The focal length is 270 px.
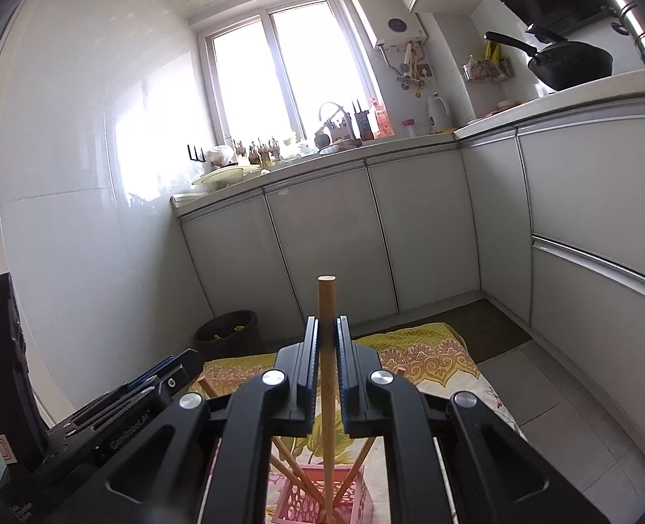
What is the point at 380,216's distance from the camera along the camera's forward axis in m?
1.01

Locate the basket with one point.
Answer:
(289, 507)

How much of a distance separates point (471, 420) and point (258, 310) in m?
1.13

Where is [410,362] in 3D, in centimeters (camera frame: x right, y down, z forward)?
(16.7, 19.3, 47.1)

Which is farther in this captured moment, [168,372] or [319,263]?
[319,263]

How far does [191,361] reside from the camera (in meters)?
0.16

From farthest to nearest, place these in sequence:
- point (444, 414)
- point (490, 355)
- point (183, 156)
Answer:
point (183, 156)
point (490, 355)
point (444, 414)

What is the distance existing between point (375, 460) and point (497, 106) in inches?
62.15

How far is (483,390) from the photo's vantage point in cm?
33.8

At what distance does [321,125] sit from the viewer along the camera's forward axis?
1508 mm

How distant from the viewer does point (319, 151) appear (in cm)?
150.2

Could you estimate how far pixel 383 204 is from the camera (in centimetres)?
99.8

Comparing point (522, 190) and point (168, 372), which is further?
point (522, 190)

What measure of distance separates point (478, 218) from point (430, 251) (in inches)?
9.93

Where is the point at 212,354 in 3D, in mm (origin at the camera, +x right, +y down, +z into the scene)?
(-379, 318, 836)

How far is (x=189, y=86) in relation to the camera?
4.149ft

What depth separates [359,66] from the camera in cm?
140.2

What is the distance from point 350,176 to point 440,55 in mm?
1035
